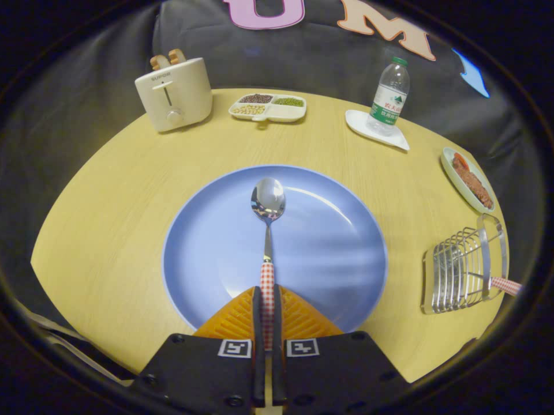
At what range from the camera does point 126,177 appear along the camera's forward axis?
9.67 inches

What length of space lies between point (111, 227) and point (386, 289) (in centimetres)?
36.1

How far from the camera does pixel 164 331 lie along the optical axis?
0.12 m

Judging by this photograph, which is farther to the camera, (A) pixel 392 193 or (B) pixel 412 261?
(A) pixel 392 193

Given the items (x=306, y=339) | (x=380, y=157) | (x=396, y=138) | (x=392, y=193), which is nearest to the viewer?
(x=306, y=339)

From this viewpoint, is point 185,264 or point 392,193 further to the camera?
point 392,193

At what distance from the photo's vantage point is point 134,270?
0.16m

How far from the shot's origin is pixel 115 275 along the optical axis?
154 millimetres

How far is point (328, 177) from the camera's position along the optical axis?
0.20 m

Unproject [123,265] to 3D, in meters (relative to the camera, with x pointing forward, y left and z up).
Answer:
(0.163, 0.186, -0.079)

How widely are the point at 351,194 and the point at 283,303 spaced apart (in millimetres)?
141

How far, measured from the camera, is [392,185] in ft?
0.79

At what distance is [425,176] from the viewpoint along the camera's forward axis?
0.855 ft

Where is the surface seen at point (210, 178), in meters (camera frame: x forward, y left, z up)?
(0.237, 0.087, 0.045)

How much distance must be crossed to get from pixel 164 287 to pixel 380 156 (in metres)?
0.38

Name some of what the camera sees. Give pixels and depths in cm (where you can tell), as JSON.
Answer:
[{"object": "checked handle", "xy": [506, 285]}, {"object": "spoon", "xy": [268, 230], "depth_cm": 18.3}, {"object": "blue plate", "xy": [334, 242], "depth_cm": 17.9}, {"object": "wire cutlery holder", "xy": [458, 271]}]

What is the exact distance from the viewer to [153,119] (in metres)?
0.28

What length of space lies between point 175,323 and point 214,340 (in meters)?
0.12
